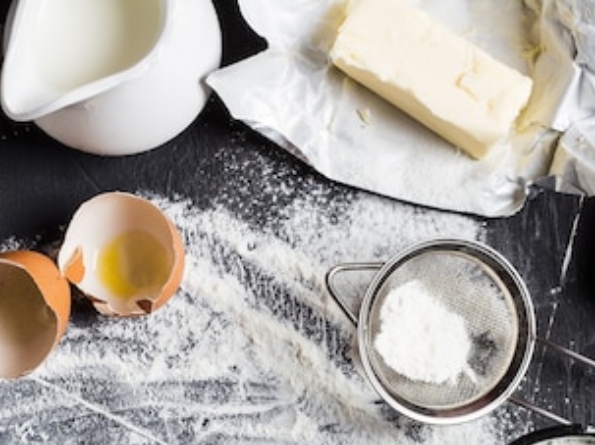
How far apart, point to point, are the metal sieve at (491, 346) and the eggshell half at (122, 253)? In inches, please. Format: JSON
Answer:
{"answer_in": 5.4}
Test: the eggshell half at (122, 253) width greater than 4 in? Format: JSON
Answer:
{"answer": false}
